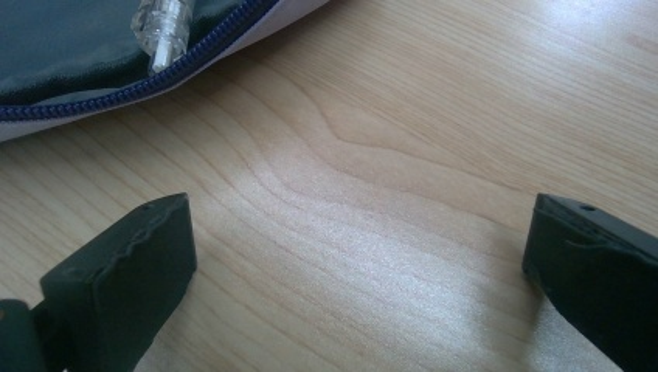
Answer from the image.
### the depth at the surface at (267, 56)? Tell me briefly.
The depth is 133 mm.

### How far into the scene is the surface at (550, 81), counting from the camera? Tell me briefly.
About 127 mm.

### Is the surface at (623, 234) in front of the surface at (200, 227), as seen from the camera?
Yes.

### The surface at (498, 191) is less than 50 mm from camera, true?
No.

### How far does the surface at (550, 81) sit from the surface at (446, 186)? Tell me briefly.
About 65 mm, straight-line.

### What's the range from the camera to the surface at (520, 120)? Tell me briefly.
Looks like 119 mm.

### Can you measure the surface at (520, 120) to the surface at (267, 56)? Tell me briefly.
Roughly 97 mm in a straight line.

